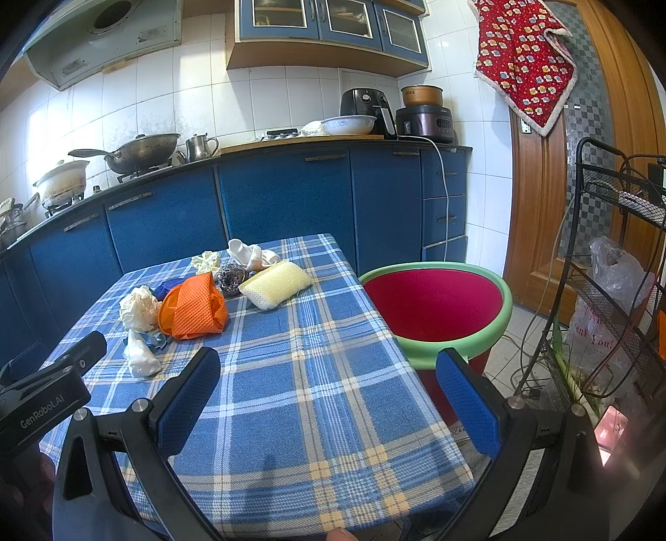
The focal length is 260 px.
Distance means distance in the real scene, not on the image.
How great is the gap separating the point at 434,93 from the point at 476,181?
53.0cm

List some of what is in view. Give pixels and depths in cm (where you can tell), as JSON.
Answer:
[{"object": "steel scourer", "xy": [231, 277], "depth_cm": 34.6}, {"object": "orange mesh bag", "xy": [194, 308]}, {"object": "clear plastic wrap", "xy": [140, 356]}, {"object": "black wire rack", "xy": [616, 271]}, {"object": "yellow sponge", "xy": [275, 285], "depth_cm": 32.0}]

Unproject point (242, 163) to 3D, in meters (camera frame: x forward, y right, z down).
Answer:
(0.694, -0.267, -0.342)

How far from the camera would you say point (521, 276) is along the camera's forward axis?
102.9 cm

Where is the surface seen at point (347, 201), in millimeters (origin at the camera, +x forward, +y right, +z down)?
(914, 63, -274)

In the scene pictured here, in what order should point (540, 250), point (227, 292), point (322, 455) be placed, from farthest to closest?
point (540, 250), point (227, 292), point (322, 455)

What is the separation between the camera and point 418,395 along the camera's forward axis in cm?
17.2

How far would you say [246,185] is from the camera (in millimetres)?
727

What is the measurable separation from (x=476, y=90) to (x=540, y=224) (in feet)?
2.52

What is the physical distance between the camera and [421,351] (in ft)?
0.86

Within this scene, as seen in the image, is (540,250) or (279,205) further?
(540,250)

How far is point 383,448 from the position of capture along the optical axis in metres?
0.14

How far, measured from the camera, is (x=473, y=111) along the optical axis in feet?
3.27

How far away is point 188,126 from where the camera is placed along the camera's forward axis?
93.6 centimetres

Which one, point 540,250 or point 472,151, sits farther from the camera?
point 472,151

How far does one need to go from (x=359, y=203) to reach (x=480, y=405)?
0.94m

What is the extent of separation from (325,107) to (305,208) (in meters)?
0.80

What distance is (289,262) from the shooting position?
1.170 feet
